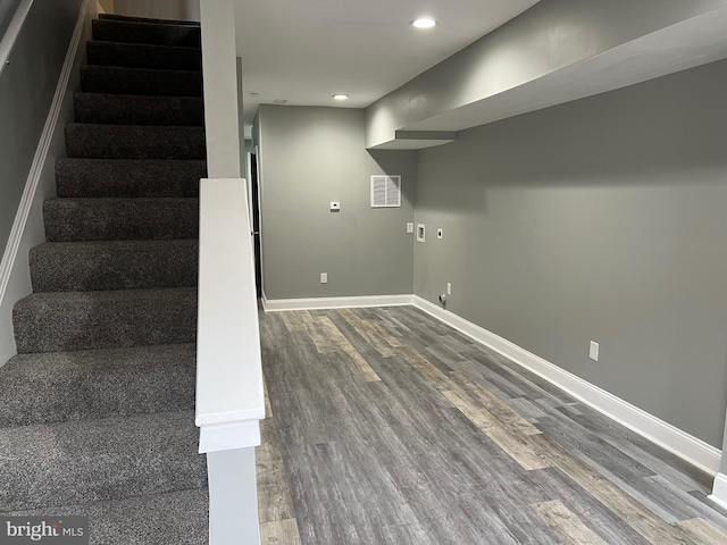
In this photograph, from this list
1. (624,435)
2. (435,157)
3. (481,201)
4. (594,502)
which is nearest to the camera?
(594,502)

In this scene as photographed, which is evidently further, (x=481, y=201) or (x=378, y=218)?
(x=378, y=218)

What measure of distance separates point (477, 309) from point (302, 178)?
8.53 ft

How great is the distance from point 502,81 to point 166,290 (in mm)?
2277

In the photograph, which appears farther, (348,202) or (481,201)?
(348,202)

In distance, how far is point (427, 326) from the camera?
537 cm

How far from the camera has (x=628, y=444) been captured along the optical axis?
9.30 ft

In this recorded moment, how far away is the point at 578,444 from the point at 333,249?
3.85 m

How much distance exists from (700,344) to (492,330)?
2.07 meters

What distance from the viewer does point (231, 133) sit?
1796 mm

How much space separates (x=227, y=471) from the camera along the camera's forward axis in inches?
45.0

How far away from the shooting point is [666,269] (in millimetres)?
2770

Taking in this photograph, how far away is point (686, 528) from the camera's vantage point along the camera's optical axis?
6.96 feet

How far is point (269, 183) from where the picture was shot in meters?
5.77

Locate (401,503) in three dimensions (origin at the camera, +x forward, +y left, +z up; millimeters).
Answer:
(2311, -180, -1094)

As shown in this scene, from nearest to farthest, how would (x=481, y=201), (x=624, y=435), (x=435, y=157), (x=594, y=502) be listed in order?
(x=594, y=502) < (x=624, y=435) < (x=481, y=201) < (x=435, y=157)

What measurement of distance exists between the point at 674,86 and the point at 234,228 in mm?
2529

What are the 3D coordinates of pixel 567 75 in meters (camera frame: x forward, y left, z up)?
(2.63, -1.10, 1.06)

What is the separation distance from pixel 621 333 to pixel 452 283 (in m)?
2.36

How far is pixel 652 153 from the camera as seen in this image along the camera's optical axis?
282 centimetres

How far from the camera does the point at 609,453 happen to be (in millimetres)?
2736

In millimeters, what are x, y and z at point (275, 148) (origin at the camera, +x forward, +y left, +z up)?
(5738, 1034, 1462)

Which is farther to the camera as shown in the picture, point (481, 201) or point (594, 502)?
point (481, 201)
